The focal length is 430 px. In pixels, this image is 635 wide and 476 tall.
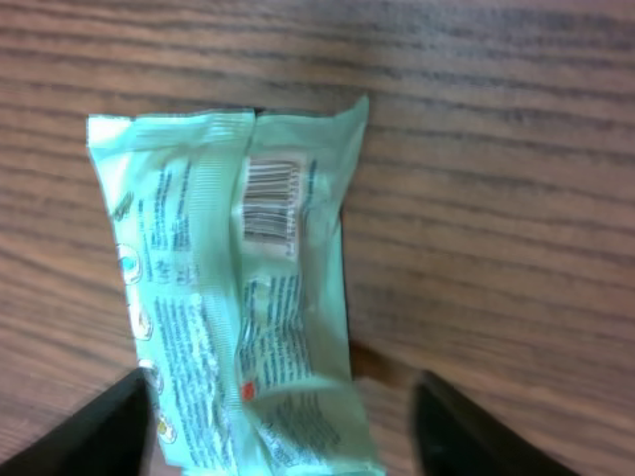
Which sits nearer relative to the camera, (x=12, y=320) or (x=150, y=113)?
(x=150, y=113)

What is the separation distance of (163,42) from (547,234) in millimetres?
132

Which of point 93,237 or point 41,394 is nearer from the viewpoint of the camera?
point 93,237

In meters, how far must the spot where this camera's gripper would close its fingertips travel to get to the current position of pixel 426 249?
0.071

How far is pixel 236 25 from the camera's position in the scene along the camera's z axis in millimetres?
124

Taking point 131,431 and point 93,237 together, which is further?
point 93,237

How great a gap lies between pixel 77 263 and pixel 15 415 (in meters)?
0.082

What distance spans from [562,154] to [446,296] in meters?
0.055

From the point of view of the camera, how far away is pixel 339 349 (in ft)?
0.486

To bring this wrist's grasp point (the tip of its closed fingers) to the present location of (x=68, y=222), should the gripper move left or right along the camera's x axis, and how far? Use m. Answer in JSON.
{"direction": "left", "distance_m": 0.080}

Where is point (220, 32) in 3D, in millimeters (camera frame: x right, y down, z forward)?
(-29, -61, 124)

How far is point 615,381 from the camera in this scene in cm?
15.3

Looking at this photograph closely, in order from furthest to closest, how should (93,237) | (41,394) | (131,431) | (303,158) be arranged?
(41,394), (93,237), (303,158), (131,431)

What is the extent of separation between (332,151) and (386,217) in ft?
0.091

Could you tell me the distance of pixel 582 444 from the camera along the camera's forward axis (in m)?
0.161

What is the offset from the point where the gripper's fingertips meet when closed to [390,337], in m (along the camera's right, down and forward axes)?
(0.034, 0.000, 0.057)

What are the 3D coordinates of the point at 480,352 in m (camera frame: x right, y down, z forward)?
(0.056, 0.039, 0.152)

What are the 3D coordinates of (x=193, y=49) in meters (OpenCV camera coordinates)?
(-0.037, -0.057, 0.126)

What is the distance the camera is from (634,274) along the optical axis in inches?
5.57

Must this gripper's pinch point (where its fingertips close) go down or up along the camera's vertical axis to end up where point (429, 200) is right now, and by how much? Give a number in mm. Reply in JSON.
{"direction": "up", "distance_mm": 46}

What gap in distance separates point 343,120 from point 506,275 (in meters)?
0.072

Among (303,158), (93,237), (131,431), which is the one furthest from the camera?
(93,237)

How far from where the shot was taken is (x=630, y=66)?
0.124 meters

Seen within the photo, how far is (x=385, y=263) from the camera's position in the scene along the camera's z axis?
14.4 cm

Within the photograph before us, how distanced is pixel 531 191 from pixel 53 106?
153mm

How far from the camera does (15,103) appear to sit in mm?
133

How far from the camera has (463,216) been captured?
0.453 feet
